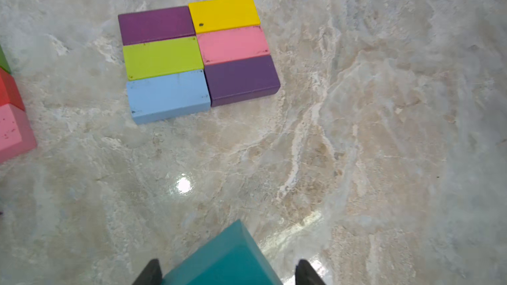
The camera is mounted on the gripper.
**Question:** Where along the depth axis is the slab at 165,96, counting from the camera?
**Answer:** 6.8 inches.

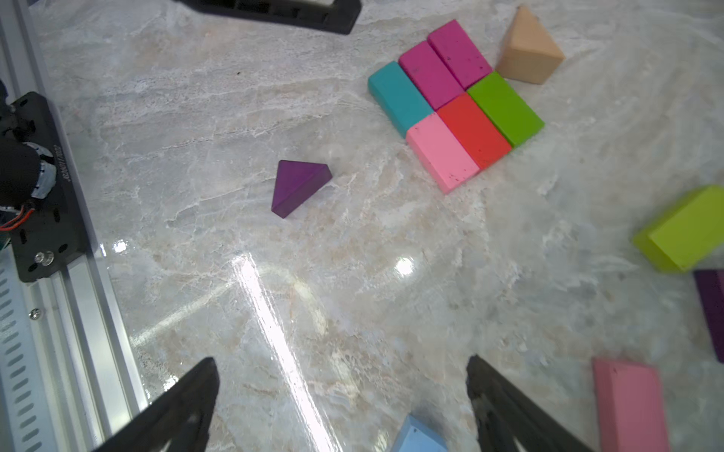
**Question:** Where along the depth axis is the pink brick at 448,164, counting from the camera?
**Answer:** 8.1 inches.

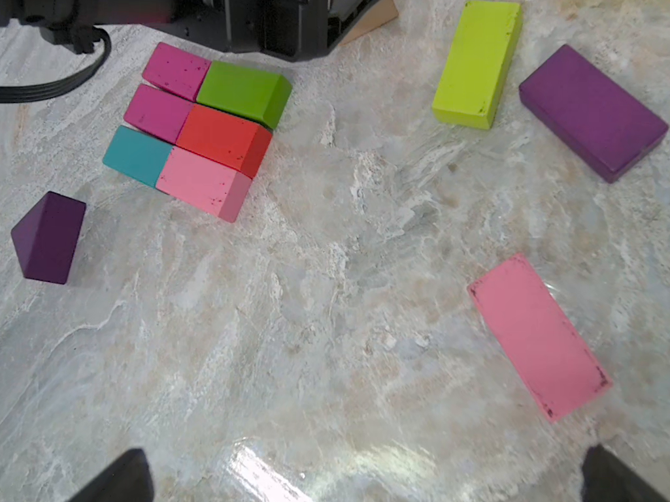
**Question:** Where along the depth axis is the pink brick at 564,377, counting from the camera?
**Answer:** 6.9 inches.

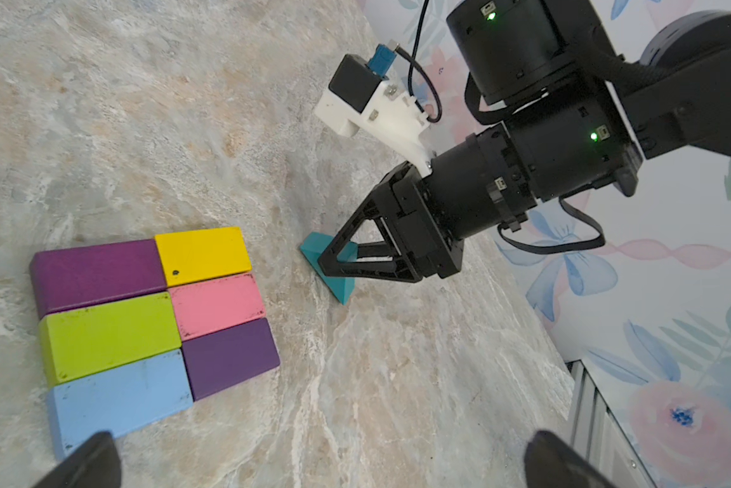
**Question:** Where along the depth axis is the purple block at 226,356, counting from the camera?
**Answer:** 9.7 inches.

